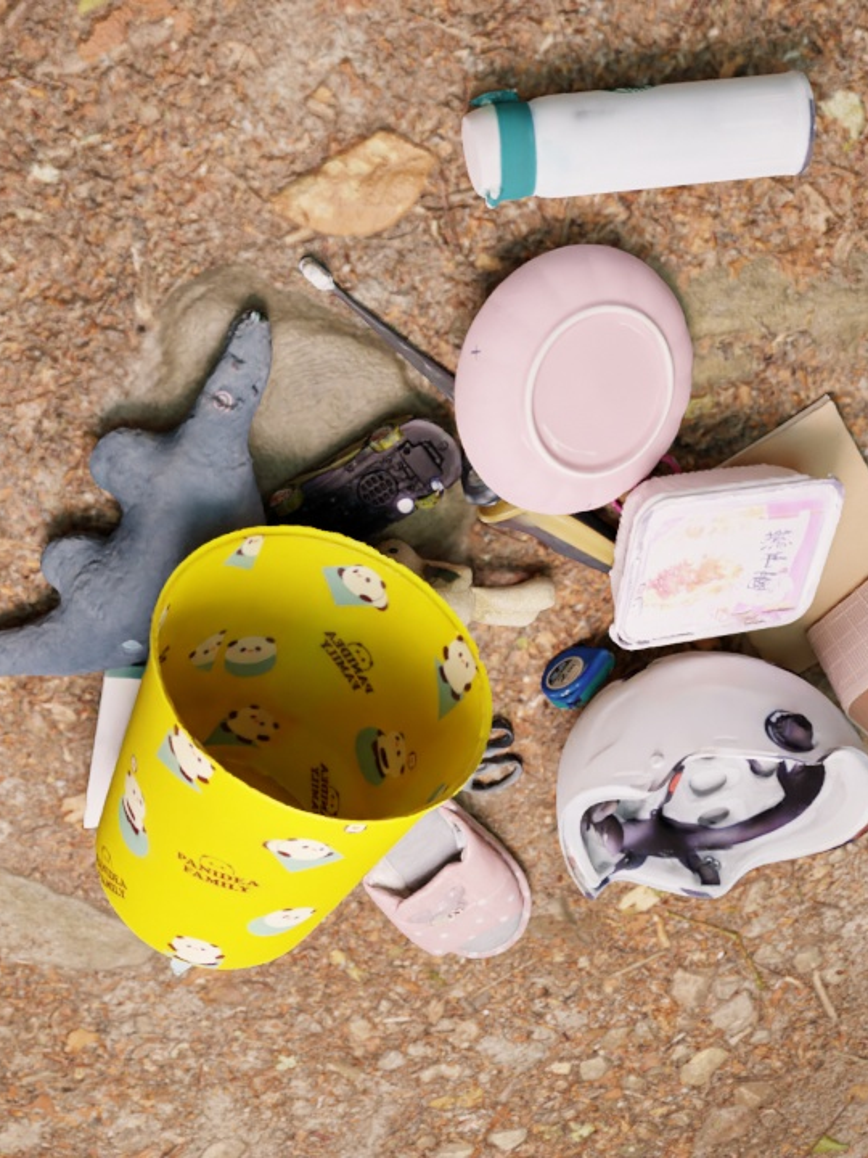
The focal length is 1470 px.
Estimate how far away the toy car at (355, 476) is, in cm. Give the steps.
Opposite edges: (271, 524), (438, 424)
True span parallel to the image plane ≈ 14.1 cm
Span in the image = √((438 - 271)² + (524 - 424)²) = 195 px
Depth = focal length × true span / span in the image = 1470 × 14.1 / 195 = 106.3 cm
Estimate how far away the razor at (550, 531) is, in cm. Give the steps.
Opposite edges: (463, 487), (614, 544)
True span parallel to the image plane ≈ 12.1 cm
Span in the image = √((614 - 463)² + (544 - 487)²) = 161 px
Depth = focal length × true span / span in the image = 1470 × 12.1 / 161 = 110.5 cm
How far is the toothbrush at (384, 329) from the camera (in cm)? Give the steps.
Opposite edges: (299, 258), (453, 390)
True span parallel to the image plane ≈ 14.3 cm
Span in the image = √((453 - 299)² + (390 - 258)²) = 203 px
Depth = focal length × true span / span in the image = 1470 × 14.3 / 203 = 103.6 cm
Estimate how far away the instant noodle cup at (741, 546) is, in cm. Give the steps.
Opposite edges: (610, 570), (834, 534)
True span parallel to the image plane ≈ 16.9 cm
Span in the image = √((834 - 610)² + (570 - 534)²) = 227 px
Depth = focal length × true span / span in the image = 1470 × 16.9 / 227 = 109.4 cm
